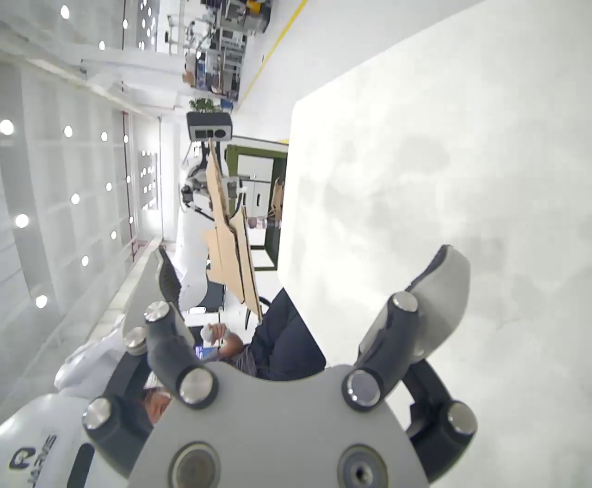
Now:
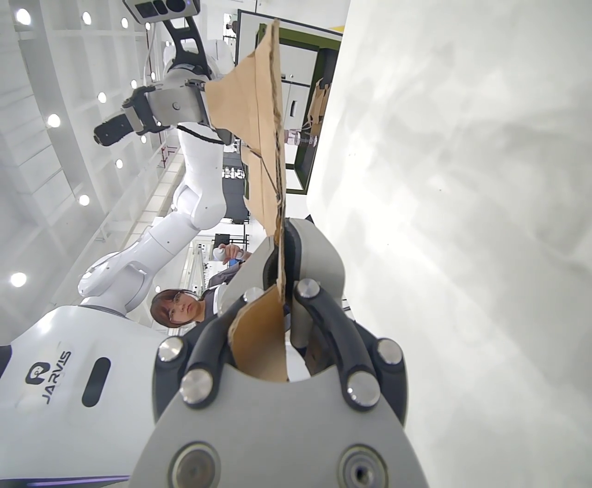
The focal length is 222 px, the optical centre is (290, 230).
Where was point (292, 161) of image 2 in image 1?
[262, 243]
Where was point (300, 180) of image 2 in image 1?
[271, 258]
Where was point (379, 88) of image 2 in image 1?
[317, 185]
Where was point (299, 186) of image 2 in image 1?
[271, 263]
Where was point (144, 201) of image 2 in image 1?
[108, 298]
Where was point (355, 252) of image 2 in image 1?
[322, 308]
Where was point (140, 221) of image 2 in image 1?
[101, 321]
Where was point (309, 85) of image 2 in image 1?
[269, 182]
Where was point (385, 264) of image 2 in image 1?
[345, 312]
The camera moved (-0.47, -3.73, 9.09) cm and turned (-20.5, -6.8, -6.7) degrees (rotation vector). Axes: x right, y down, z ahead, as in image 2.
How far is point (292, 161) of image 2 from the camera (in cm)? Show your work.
Same point in image 1: (262, 243)
Lens distortion: small
Without the rotation = (262, 243) rotated by (20.5, 6.8, 6.7) degrees = (291, 160)
Disparity in x = 291 - 292 = -1 px, too small to triangulate
Estimated depth ≈ 136.0 cm
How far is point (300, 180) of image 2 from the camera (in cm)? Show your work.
Same point in image 1: (271, 258)
Lens distortion: small
Without the rotation = (271, 258) rotated by (20.5, 6.8, 6.7) degrees = (299, 177)
Disparity in y = 177 - 180 = -3 px, too small to triangulate
Estimated depth ≈ 121.3 cm
